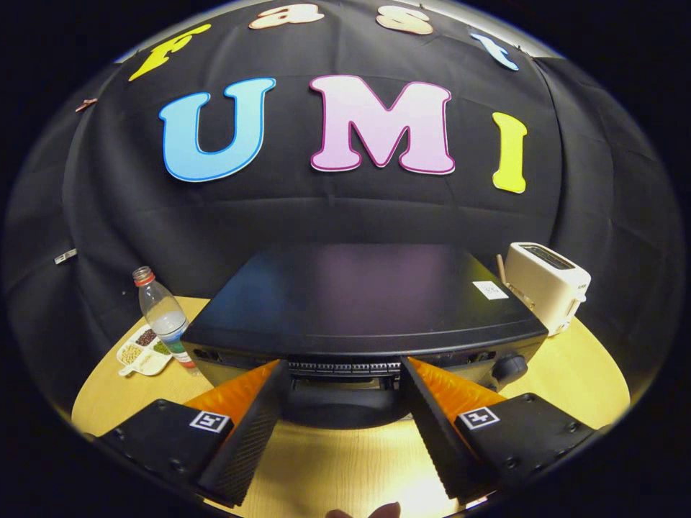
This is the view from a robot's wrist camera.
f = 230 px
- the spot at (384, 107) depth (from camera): 45 cm
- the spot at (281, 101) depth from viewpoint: 43 cm
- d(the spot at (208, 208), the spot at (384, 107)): 55 cm
